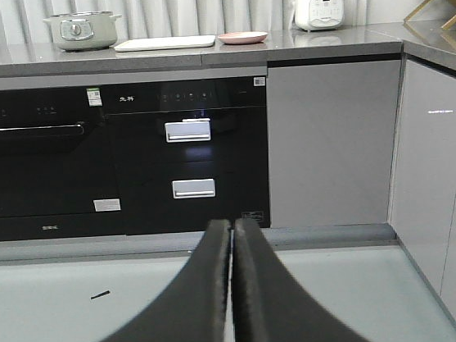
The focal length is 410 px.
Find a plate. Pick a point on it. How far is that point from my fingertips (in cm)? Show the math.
Where the fingertips would meet: at (233, 251), depth ≈ 12.0 cm
Plate: at (254, 38), depth ≈ 152.2 cm
Forward = object depth - fingertip depth = 152.2 - 12.0 = 140.2 cm
Right of the fingertips ≈ 7.7 cm
Down from the fingertips ≈ -44.6 cm
Total distance = sqrt(forward^2 + right^2 + down^2) = sqrt(140.2^2 + 7.7^2 + (-44.6)^2) = 147.3 cm
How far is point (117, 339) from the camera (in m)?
0.062
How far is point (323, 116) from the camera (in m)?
1.485
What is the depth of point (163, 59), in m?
1.394
